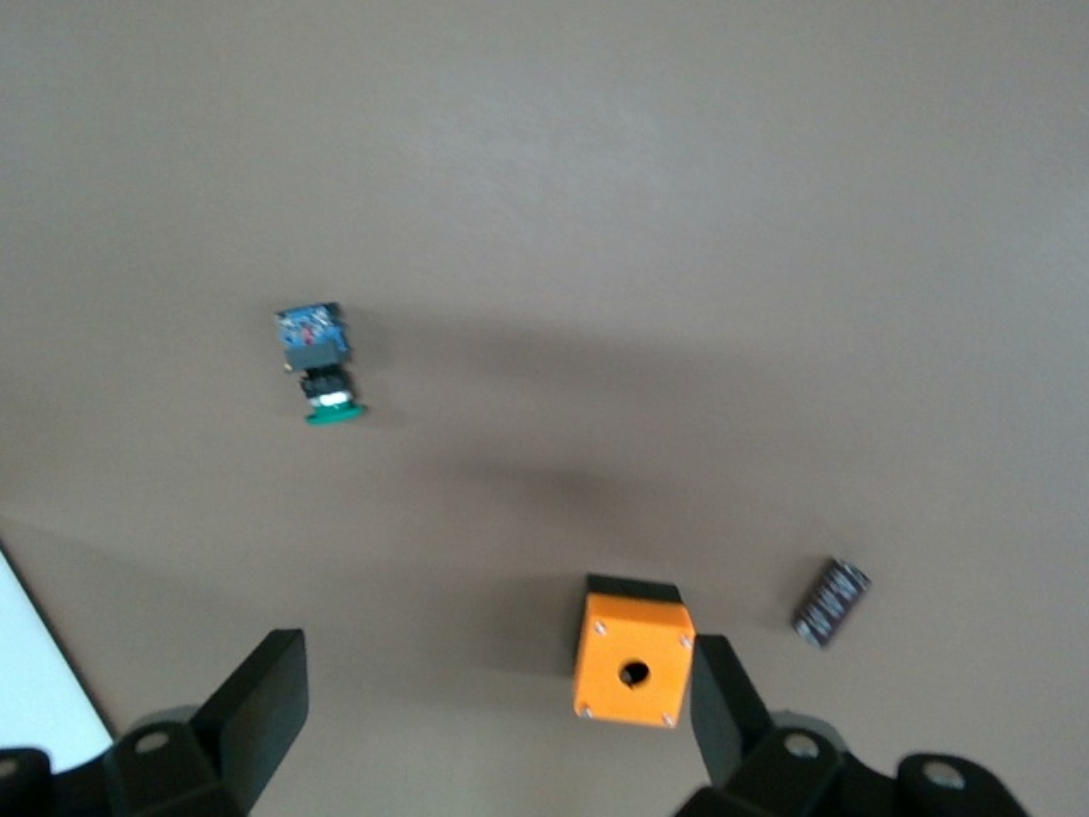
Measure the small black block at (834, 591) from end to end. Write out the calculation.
True span ~ 6.4 cm
Opposite edges: (803, 636), (854, 565)
Span in pixels = sqrt((854 - 803)**2 + (636 - 565)**2) = 87 px
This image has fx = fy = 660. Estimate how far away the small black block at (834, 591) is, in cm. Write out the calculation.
Distance = focal length * true span / span in pixels = 660 * 6.4 / 87 = 48.6 cm
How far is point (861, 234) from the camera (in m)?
0.43
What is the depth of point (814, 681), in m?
0.52
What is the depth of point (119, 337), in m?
0.45
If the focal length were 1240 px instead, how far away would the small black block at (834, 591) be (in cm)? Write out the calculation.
Distance = focal length * true span / span in pixels = 1240 * 6.4 / 87 = 91.2 cm
